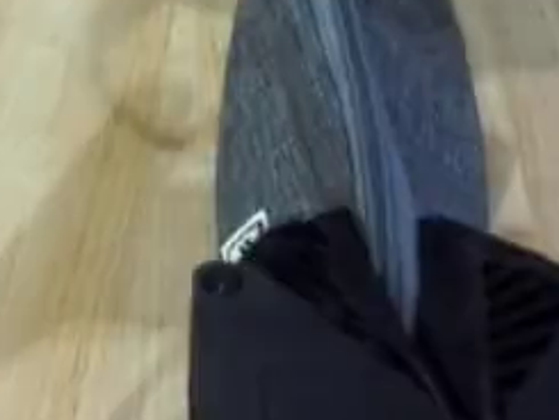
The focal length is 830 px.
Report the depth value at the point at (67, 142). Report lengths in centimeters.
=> That's 33.4 cm.
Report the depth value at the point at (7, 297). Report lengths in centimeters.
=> That's 28.7 cm.
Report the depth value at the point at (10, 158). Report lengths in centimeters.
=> That's 33.0 cm.
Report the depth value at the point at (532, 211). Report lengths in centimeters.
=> That's 30.1 cm.
